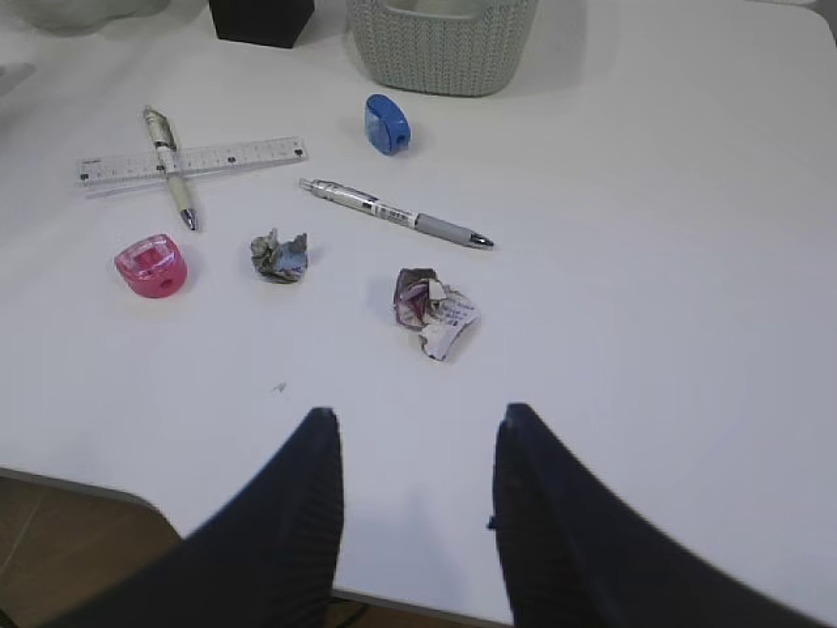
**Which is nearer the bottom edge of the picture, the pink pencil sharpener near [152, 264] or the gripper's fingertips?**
The gripper's fingertips.

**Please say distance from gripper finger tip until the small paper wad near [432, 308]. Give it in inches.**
11 in.

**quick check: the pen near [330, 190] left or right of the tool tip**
Left.

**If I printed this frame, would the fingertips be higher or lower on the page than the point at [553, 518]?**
Higher.

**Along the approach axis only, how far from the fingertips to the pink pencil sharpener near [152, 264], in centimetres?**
28 cm.

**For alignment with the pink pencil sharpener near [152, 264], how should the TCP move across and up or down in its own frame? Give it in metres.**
Left by 0.16 m, then down by 0.08 m.

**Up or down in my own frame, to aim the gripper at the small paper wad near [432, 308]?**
Down.

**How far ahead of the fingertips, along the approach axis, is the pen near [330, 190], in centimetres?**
35 cm.

